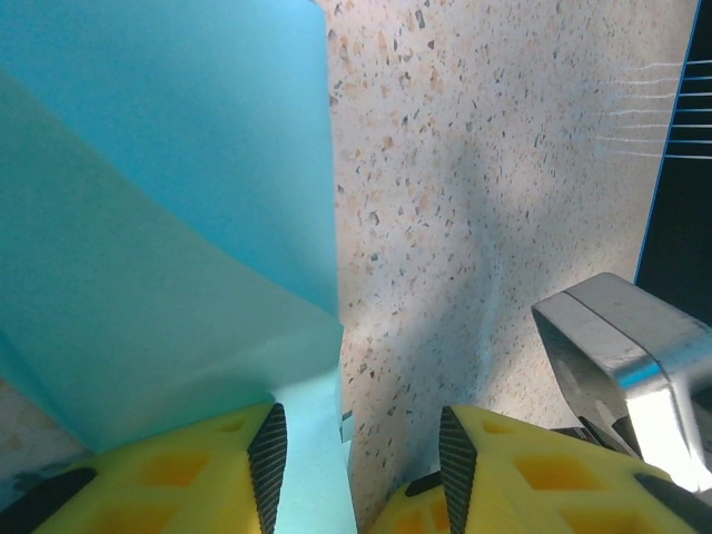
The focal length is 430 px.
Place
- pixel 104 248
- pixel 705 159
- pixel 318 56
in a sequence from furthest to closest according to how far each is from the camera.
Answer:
pixel 705 159 → pixel 318 56 → pixel 104 248

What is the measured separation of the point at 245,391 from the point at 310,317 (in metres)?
0.022

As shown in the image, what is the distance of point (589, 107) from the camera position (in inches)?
9.24

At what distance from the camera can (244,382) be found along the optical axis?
8.6 cm

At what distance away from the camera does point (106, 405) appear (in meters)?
0.068

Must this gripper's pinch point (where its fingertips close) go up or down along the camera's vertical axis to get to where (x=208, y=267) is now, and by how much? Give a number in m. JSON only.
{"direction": "up", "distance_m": 0.034}

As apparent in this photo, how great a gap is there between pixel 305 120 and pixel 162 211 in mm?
35

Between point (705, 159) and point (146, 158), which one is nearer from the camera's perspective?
point (146, 158)

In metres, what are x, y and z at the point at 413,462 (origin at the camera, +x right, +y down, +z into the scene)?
(0.021, 0.072, 0.159)

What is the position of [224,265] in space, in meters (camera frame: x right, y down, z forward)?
(-0.024, 0.000, 0.080)

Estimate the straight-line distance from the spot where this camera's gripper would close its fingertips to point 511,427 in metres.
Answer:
0.032

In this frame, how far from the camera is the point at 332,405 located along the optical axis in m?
0.111

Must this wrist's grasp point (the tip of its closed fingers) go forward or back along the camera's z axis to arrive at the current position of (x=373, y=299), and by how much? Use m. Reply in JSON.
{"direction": "forward", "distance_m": 0.026}

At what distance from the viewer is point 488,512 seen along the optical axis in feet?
0.201

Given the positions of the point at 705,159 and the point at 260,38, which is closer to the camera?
the point at 260,38

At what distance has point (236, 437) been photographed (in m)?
0.073

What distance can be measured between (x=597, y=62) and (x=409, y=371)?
20.2 cm

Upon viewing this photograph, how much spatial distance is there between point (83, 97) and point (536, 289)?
220 millimetres

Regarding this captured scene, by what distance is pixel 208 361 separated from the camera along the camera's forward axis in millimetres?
79

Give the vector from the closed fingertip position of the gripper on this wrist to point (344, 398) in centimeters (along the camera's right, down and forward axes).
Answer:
(-0.4, 0.2, 2.6)

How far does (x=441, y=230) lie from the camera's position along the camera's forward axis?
0.140 metres

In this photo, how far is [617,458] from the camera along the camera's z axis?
6.6cm

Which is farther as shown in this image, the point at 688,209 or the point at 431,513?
the point at 688,209

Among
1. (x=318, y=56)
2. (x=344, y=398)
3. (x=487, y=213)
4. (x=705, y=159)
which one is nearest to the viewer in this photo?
(x=318, y=56)

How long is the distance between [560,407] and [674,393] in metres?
0.280

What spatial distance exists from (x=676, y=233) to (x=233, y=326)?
640 millimetres

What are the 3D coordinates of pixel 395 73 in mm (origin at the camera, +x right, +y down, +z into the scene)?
(10, -48, 107)
